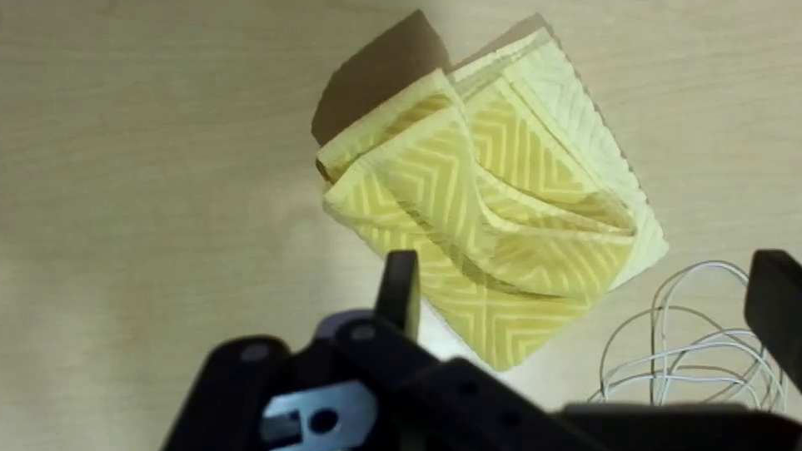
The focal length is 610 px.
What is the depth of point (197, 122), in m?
0.426
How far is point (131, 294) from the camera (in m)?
0.448
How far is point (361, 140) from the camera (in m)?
0.398
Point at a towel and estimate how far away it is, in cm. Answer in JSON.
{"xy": [478, 172], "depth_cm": 43.6}
